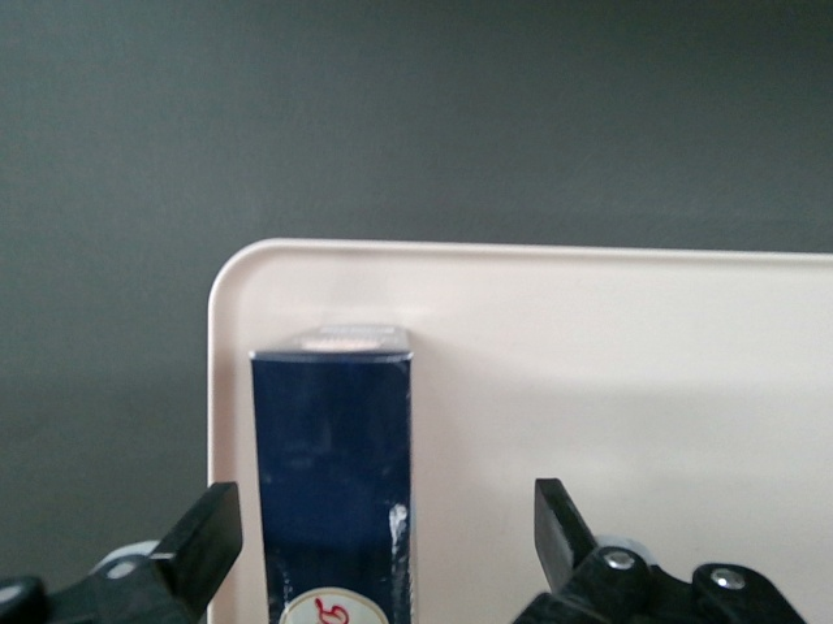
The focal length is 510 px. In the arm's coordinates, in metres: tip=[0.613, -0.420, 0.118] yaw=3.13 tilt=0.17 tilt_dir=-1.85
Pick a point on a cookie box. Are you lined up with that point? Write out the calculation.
Cookie box: at (335, 475)
Going straight down, the gripper lands at: (383, 473)
Gap right in the picture ≈ -0.016 m
Gap up in the picture ≈ 0.000 m
Picture right, in the arm's axes = (cos(yaw), sin(yaw)) = (cos(3.13), sin(3.13)) = (-1.000, 0.012)
Picture up, in the arm's axes = (-sin(yaw), cos(yaw)) = (-0.012, -1.000)
Move = gap right × picture right + gap up × picture up = -0.016 × (-1.000, 0.012) + 0.000 × (-0.012, -1.000) = (0.016, 0.000) m
Goal = tip + move = (0.613, -0.420) + (0.016, 0.000) = (0.629, -0.420) m
Length of the move = √(0.016² + 0.000²) = 0.016 m
Lined up (within 0.02 m)? 0.016 < 0.02, so yes
